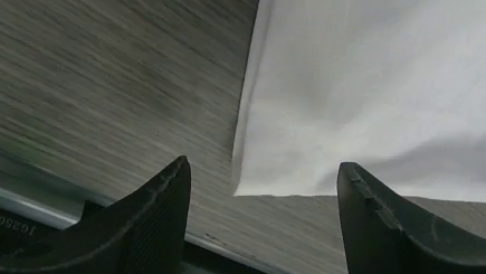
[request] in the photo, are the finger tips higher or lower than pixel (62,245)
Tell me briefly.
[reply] The finger tips are higher in the photo.
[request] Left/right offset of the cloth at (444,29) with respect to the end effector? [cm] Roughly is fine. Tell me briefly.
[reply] Just about 6cm right.
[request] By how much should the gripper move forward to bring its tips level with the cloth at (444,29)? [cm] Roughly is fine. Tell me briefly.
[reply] The cloth at (444,29): 4cm.
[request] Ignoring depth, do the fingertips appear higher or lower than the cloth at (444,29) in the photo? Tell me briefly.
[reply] In the photo, the fingertips appear lower than the cloth at (444,29).
